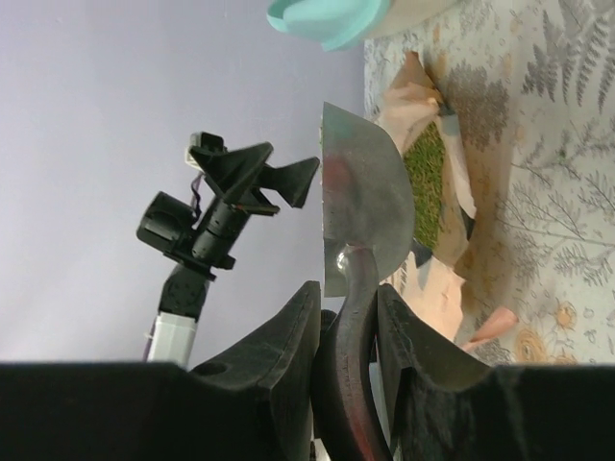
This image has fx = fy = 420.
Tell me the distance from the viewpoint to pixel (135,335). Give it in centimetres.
95.5
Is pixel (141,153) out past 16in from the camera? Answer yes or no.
yes
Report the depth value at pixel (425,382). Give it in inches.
2.2
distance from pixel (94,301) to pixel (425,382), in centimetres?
100.7
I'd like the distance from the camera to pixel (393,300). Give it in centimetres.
11.5
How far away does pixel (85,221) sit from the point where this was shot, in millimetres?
904
